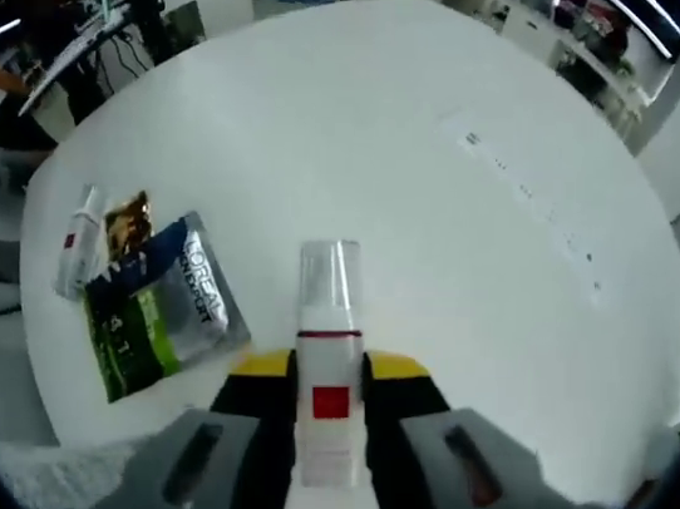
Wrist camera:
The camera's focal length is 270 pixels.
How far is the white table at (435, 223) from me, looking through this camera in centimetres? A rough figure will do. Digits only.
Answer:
21
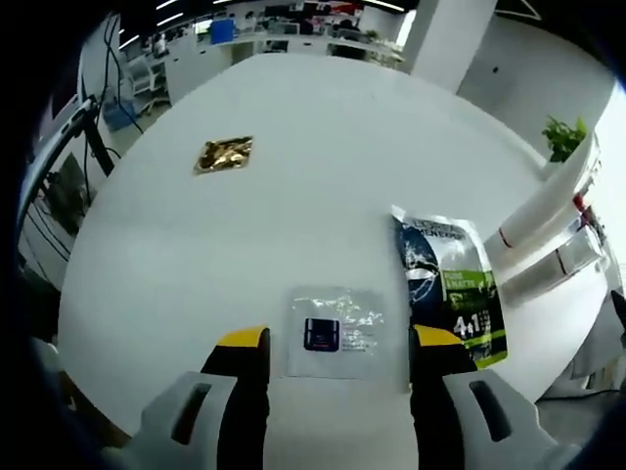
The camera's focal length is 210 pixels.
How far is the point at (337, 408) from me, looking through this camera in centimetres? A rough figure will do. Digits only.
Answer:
10
